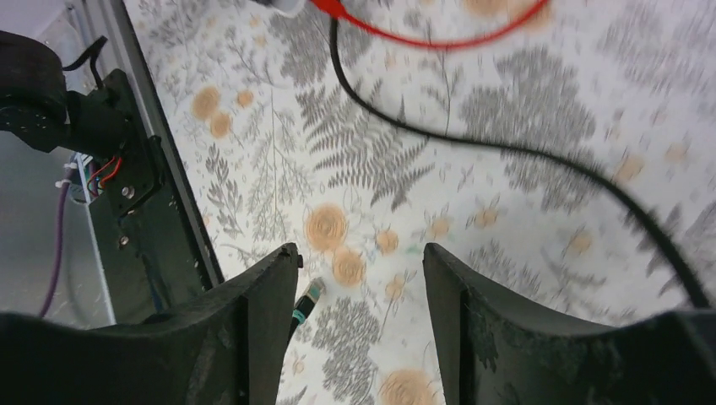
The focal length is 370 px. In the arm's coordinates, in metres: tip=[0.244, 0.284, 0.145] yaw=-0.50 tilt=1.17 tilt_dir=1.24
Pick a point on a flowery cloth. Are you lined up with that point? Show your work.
Flowery cloth: pixel (593, 88)
Where the gripper would land, going straight down: (430, 274)
Error right in the picture ~ 0.126 m
Error up in the picture ~ 0.127 m
Picture right, in the arm's axes = (cos(yaw), sin(yaw)) = (cos(-0.50), sin(-0.50)) = (0.878, -0.479)
Picture up, in the arm's axes = (-sin(yaw), cos(yaw)) = (0.479, 0.878)
Move = error right * picture right + error up * picture up = 0.126 * (0.878, -0.479) + 0.127 * (0.479, 0.878) = (0.171, 0.051) m
Target = tip + move = (0.244, 0.284) + (0.171, 0.051) = (0.415, 0.335) m
Distance to move = sqrt(0.171**2 + 0.051**2) = 0.178 m
Lined up (within 0.02 m)? 0.178 >= 0.02, so no
